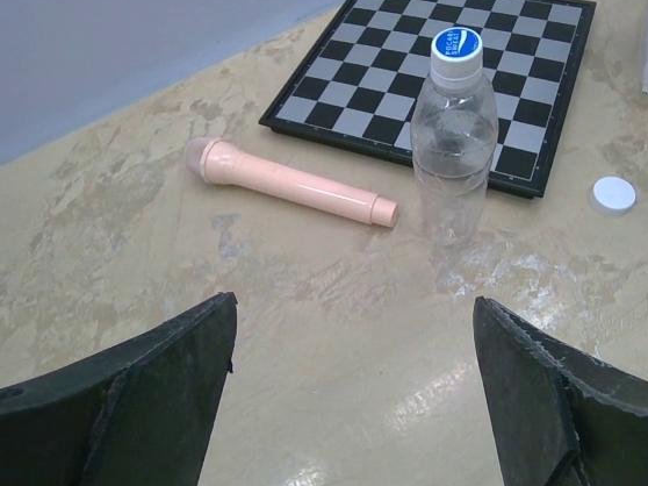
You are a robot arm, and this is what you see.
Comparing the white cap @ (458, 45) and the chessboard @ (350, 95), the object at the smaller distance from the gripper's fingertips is the white cap.
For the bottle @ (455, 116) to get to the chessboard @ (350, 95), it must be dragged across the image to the left.
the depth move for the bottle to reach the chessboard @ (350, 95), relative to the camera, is farther
